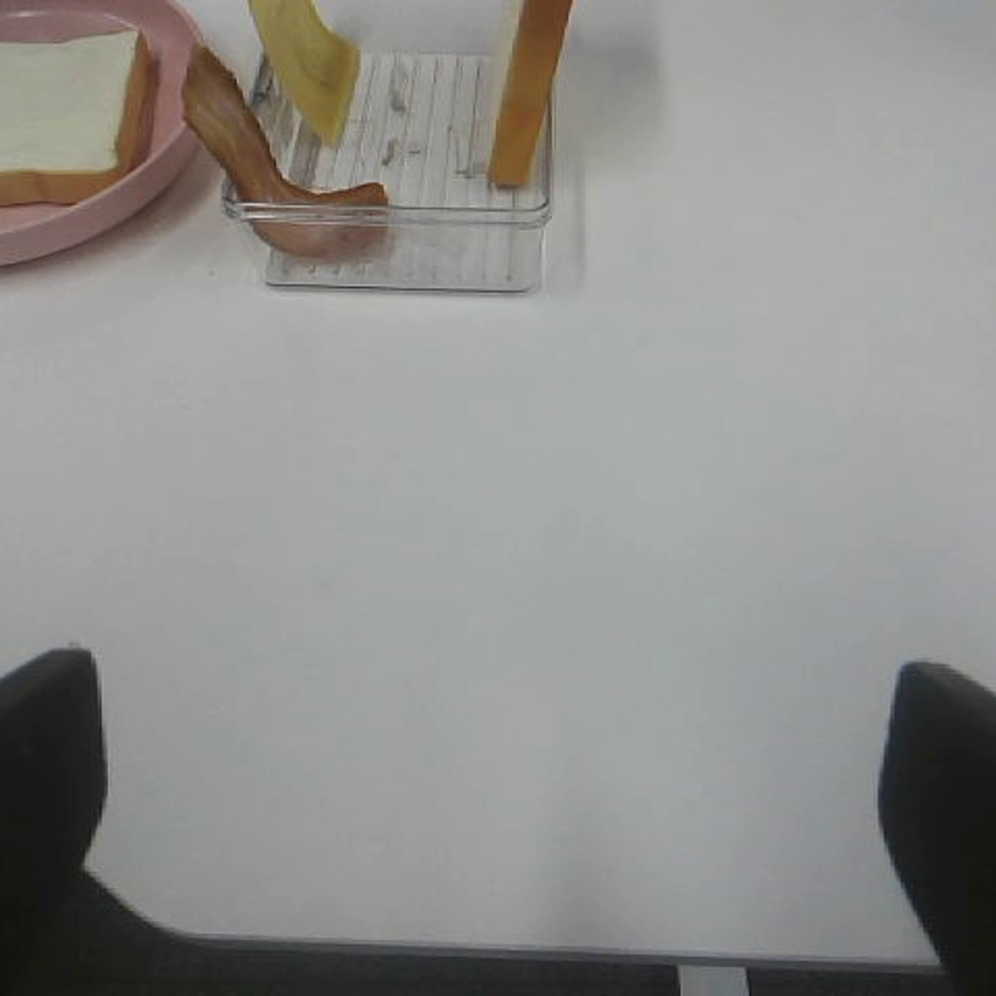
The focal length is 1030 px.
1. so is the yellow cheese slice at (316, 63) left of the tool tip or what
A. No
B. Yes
B
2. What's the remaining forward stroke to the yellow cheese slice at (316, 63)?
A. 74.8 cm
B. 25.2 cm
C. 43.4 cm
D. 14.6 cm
C
